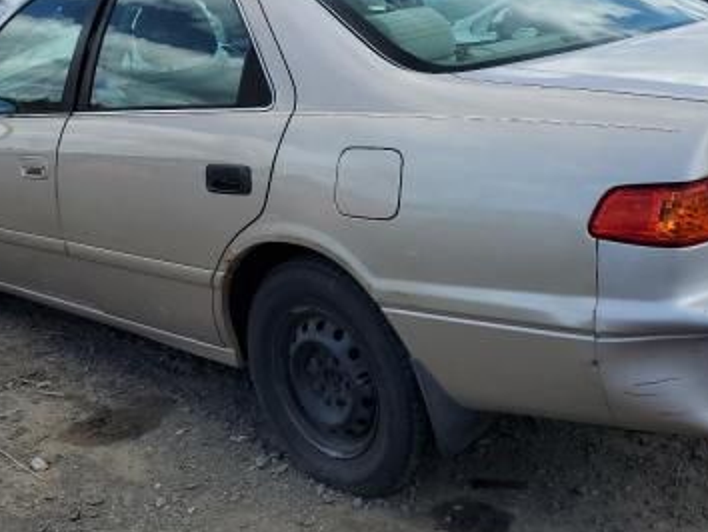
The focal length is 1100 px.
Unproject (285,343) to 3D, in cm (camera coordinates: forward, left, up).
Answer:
(332, 20, -23)

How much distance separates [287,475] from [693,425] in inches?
56.9

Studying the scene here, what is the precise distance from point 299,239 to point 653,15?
139 cm

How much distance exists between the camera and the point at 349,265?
2.88 metres

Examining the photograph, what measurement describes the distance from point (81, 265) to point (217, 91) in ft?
3.15

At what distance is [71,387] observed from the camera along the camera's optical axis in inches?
168

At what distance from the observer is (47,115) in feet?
13.2

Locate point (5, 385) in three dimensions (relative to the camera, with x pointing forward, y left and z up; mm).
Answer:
(4310, 1329, -452)

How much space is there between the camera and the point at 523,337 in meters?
2.54

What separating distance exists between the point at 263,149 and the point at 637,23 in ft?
4.01

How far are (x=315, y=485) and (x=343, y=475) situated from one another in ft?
0.47

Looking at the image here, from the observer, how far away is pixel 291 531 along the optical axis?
3.13 meters

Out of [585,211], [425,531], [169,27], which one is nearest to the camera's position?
[585,211]

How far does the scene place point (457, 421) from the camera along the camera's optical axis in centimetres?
290

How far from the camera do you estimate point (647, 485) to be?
3.21 m

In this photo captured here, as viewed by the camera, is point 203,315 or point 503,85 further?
point 203,315

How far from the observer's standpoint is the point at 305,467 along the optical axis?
11.1 feet

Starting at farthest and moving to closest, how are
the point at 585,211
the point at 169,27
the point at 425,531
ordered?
the point at 169,27, the point at 425,531, the point at 585,211

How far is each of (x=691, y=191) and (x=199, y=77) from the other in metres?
1.72

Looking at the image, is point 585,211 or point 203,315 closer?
point 585,211

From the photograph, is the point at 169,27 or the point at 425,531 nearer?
the point at 425,531

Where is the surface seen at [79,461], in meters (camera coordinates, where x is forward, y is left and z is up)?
(3.65, 0.89, -0.63)

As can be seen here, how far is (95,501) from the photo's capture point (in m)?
3.38
